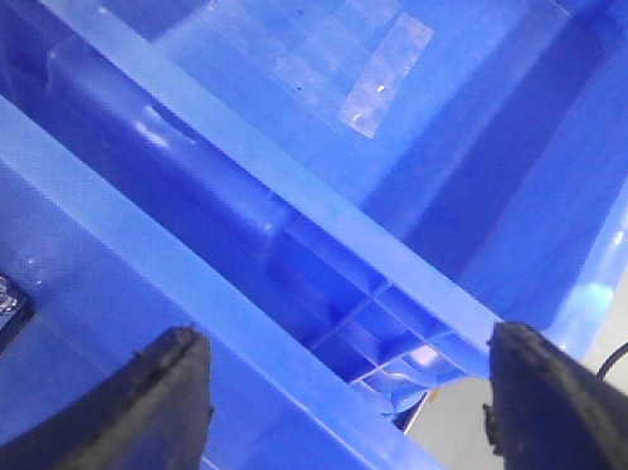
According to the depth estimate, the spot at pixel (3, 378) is 12.2 in from the camera.
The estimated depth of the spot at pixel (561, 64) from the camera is 19.9 in.
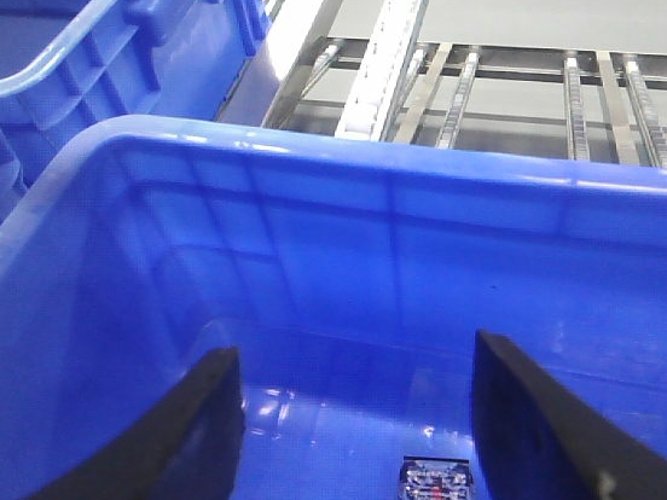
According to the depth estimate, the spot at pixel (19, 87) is 11.8 in from the camera.
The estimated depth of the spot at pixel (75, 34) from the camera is 12.9 in.
